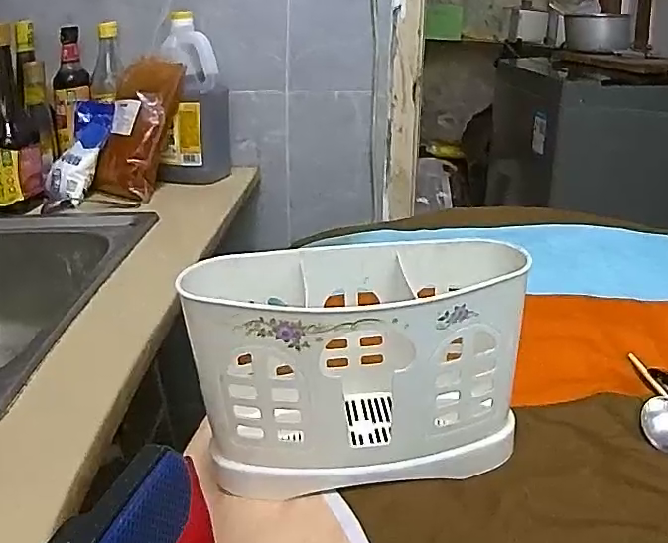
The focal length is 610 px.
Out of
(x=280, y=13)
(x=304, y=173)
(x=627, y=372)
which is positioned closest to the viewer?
(x=627, y=372)

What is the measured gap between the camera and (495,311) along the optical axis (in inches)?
12.08

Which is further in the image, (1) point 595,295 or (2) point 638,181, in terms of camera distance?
(2) point 638,181

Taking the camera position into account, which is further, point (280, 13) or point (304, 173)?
point (304, 173)

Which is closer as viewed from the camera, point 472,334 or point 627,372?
point 472,334

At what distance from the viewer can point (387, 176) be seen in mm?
972

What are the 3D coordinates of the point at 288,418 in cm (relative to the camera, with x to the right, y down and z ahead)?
(-2.5, 7.7, 31.5)

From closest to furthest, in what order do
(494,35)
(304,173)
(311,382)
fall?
(311,382) < (304,173) < (494,35)

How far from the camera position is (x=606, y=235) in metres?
0.638

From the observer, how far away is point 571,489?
32.1 centimetres

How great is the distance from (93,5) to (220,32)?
8.90 inches

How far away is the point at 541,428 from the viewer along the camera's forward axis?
37.7 centimetres

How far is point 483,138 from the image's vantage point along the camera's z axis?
1.833 metres

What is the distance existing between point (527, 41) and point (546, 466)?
194.8cm

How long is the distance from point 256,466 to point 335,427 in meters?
0.056

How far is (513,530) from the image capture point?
29.7 centimetres

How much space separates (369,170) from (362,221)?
87mm

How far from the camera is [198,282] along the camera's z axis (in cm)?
32.9

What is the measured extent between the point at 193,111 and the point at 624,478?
2.379 ft

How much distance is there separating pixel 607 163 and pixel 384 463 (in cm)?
118.1

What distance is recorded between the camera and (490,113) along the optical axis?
181.8cm

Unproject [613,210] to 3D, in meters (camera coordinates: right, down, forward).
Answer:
(0.662, -0.147, 1.345)

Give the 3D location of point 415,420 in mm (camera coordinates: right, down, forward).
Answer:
(43, 80, 321)
